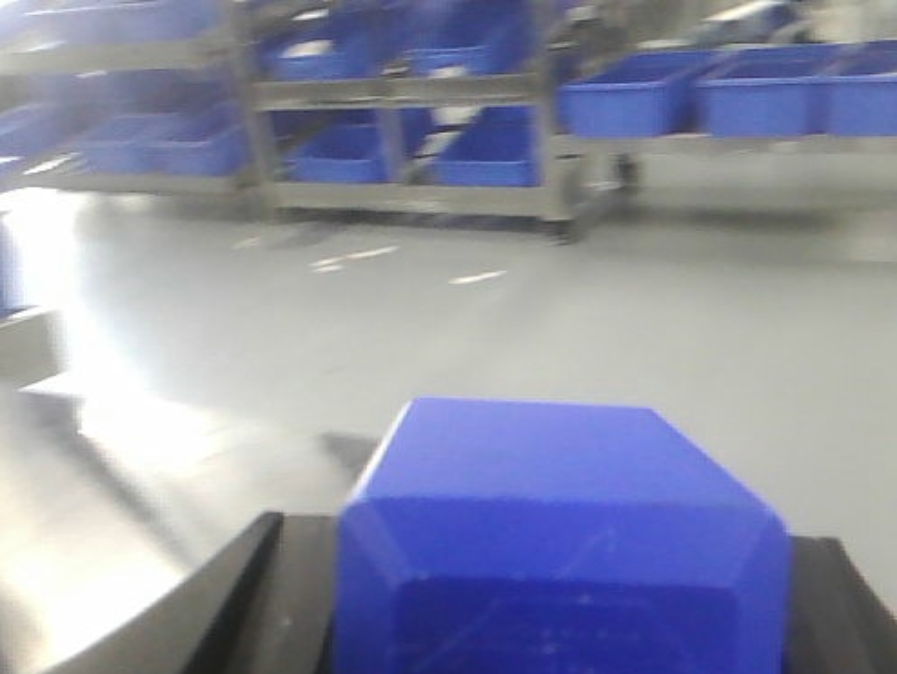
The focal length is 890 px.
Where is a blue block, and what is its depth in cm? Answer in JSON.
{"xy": [560, 585], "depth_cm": 7.7}
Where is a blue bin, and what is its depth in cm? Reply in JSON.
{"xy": [641, 99], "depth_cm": 279.0}
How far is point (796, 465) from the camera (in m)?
1.810
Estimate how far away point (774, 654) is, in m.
0.086
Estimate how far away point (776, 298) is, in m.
2.559
